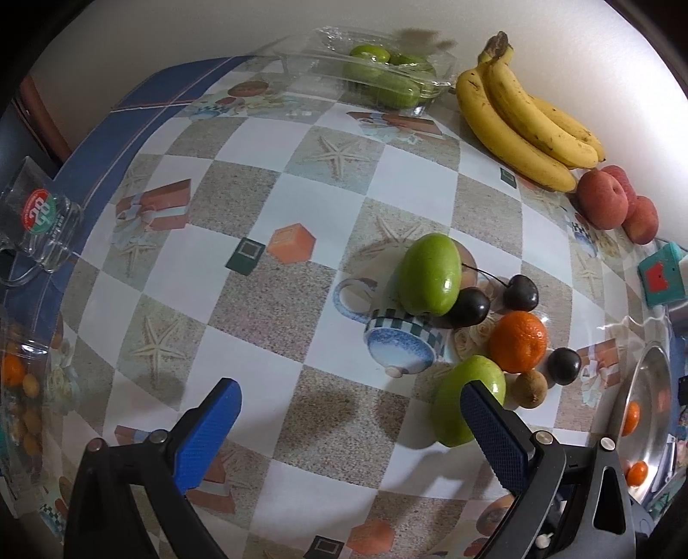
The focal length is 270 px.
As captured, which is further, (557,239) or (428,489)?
(557,239)

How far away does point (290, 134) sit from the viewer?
0.628ft

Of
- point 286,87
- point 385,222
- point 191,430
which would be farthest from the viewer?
point 286,87

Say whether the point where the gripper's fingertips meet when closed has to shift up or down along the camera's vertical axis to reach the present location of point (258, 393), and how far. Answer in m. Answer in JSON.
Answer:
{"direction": "down", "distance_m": 0.018}

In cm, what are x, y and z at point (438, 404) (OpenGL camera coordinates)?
(4.9, -5.5, -13.0)

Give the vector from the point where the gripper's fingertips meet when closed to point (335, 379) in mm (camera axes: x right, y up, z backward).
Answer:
(-7, -10, -18)

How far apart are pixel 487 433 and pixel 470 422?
0.053 feet

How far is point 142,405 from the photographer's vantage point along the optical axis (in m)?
0.130

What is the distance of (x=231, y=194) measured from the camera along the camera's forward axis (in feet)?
0.574

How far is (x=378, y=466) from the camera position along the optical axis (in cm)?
13.5

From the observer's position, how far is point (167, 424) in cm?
13.0

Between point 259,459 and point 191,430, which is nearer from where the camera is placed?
point 191,430

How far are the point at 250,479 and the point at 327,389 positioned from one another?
7.7 centimetres

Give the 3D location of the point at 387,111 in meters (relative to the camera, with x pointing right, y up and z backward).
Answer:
(0.040, 0.196, -0.217)

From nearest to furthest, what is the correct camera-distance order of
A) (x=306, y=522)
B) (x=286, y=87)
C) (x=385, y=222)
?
(x=306, y=522), (x=385, y=222), (x=286, y=87)

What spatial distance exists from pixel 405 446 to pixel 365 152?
21.7 cm

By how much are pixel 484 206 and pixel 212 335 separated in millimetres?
225

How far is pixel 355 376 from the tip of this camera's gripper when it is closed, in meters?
0.021

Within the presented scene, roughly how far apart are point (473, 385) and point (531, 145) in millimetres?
250

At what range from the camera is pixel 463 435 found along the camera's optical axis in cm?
11.9

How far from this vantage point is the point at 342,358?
15.2cm

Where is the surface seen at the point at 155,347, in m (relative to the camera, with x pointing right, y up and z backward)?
(-0.131, -0.030, -0.142)

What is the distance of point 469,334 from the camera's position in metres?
0.162

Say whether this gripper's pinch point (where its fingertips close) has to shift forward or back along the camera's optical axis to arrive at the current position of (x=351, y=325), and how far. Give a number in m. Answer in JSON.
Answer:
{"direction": "forward", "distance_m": 0.027}

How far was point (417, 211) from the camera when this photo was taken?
181 millimetres
